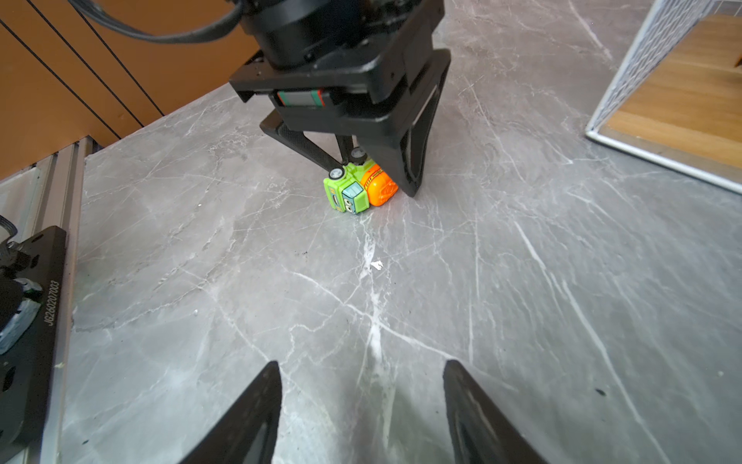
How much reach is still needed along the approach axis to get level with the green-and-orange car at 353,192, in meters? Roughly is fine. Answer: 0.11 m
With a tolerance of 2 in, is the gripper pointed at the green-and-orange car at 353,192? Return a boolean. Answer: True
